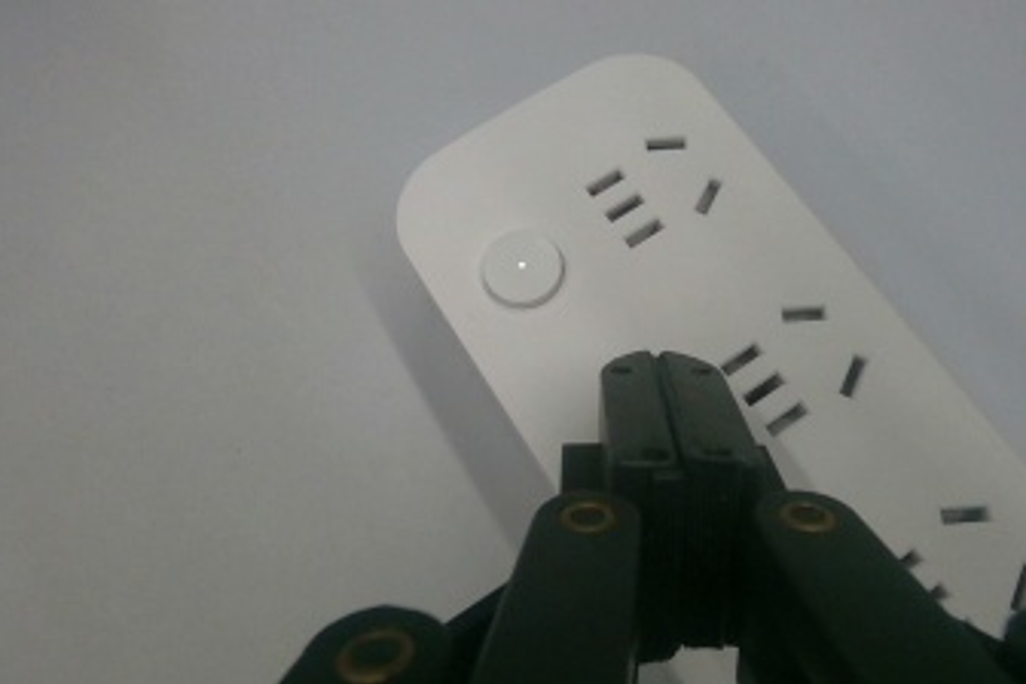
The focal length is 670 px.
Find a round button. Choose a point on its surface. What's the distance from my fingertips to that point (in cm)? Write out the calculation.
Where the fingertips would meet: pixel (634, 404), depth ≈ 11.2 cm
Round button: pixel (523, 267), depth ≈ 11.9 cm
Forward = object depth − fingertip depth = 11.9 − 11.2 = 0.7 cm
Right of the fingertips ≈ -1.9 cm
Down from the fingertips ≈ -2.4 cm
Total distance = √(forward² + right² + down²) = √(0.7² + (-1.9)² + (-2.4)²) = 3.1 cm
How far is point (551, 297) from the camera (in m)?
0.118
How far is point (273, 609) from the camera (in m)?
0.134
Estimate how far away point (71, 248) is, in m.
0.158
